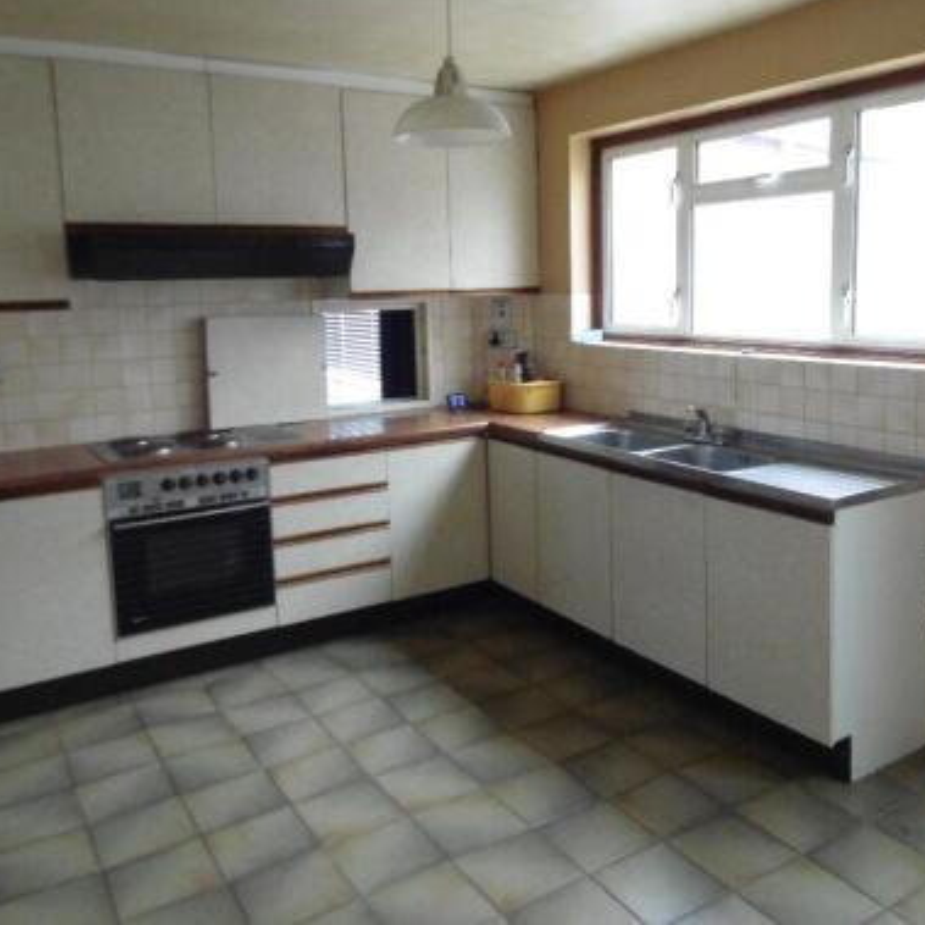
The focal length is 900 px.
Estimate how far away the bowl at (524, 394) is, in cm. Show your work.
Edges: (487, 396), (562, 396)
Actual span: about 37.6 cm
Apparent span = 562 - 487 = 75 px
Distance from the camera = focal length * actual span / apparent span = 900 * 37.6 / 75 = 451.2 cm
